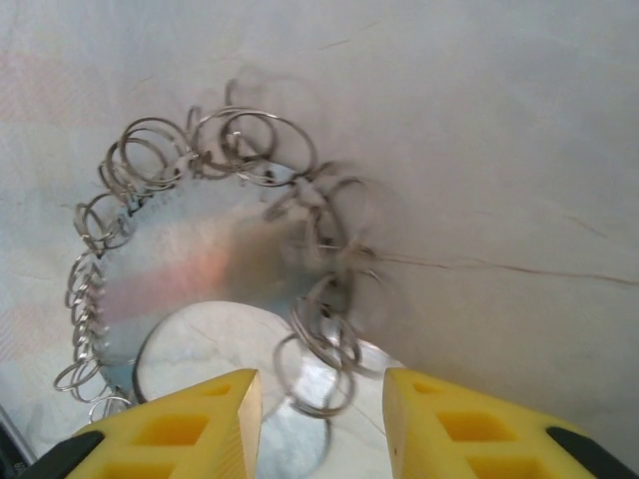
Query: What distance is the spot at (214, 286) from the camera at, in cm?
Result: 14.0
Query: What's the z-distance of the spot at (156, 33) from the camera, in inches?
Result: 5.5
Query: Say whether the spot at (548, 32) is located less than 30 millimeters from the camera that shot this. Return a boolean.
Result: false
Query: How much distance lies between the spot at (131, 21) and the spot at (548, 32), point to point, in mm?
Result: 144
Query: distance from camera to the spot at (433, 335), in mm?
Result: 92
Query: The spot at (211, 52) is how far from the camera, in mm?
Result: 124
